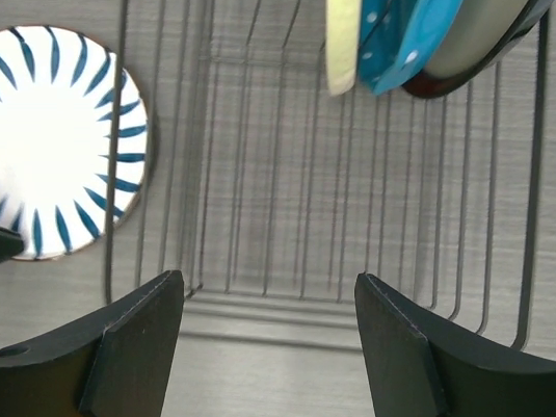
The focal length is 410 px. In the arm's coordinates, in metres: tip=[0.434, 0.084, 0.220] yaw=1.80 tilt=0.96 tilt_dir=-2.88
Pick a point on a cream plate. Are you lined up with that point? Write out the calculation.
Cream plate: at (345, 33)
Where the gripper would land if it went straight down: (279, 272)
Error right in the picture: about 0.036 m
Error up in the picture: about 0.122 m
Picture right, in the arm's axes = (cos(yaw), sin(yaw)) = (cos(1.80), sin(1.80)) = (-0.227, 0.974)
Picture up, in the arm's axes = (-sin(yaw), cos(yaw)) = (-0.974, -0.227)
Move = error right * picture right + error up * picture up = 0.036 * (-0.227, 0.974) + 0.122 * (-0.974, -0.227) = (-0.127, 0.007) m
Target = tip + move = (0.434, 0.084) + (-0.127, 0.007) = (0.307, 0.091) m
Distance to move = sqrt((-0.127)^2 + 0.007^2) = 0.127 m
Lined up (within 0.02 m)? 0.127 >= 0.02, so no
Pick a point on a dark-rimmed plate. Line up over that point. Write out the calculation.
Dark-rimmed plate: at (482, 29)
Where the gripper would land if it went straight down: (279, 272)
Error right in the picture: about 0.115 m
Error up in the picture: about 0.137 m
Picture right, in the arm's axes = (cos(yaw), sin(yaw)) = (cos(1.80), sin(1.80)) = (-0.227, 0.974)
Picture up, in the arm's axes = (-sin(yaw), cos(yaw)) = (-0.974, -0.227)
Move = error right * picture right + error up * picture up = 0.115 * (-0.227, 0.974) + 0.137 * (-0.974, -0.227) = (-0.160, 0.081) m
Target = tip + move = (0.434, 0.084) + (-0.160, 0.081) = (0.274, 0.165) m
Distance to move = sqrt((-0.160)^2 + 0.081^2) = 0.179 m
Lined up to begin with (within 0.02 m)? 0.179 >= 0.02, so no
